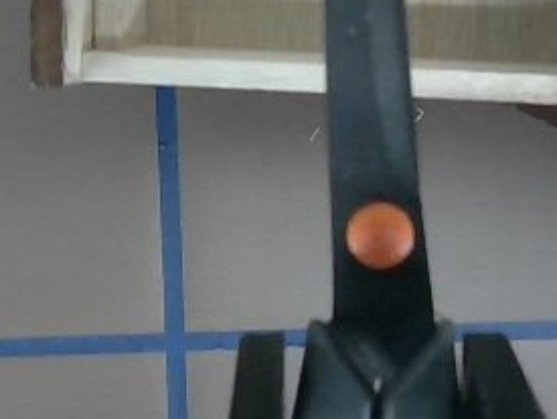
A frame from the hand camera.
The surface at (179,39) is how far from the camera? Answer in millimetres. 328mm
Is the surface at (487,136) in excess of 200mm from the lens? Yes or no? yes
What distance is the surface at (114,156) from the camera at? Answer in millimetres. 459mm
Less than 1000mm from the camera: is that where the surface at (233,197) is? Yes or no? yes
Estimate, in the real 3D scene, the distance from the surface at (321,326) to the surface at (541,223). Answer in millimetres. 354mm
